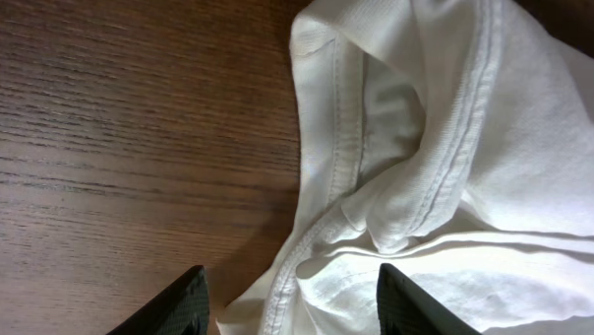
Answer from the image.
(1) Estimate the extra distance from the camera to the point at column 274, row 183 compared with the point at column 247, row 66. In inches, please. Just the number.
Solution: 1.0
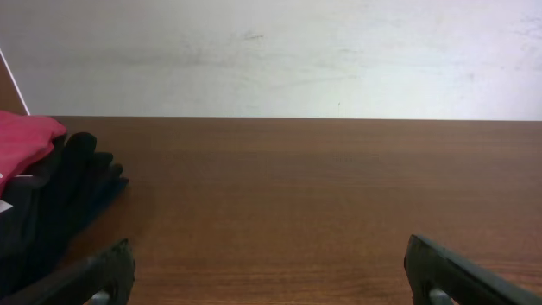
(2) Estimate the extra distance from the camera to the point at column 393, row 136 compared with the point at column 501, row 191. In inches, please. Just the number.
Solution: 5.9
